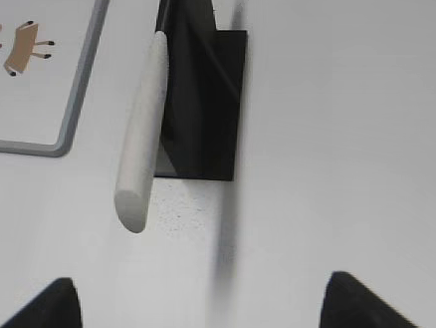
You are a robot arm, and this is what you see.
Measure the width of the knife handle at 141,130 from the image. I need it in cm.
2.2 centimetres
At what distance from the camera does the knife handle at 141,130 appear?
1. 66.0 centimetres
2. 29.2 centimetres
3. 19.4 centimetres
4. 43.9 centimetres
2
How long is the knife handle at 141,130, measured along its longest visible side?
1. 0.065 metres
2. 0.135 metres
2
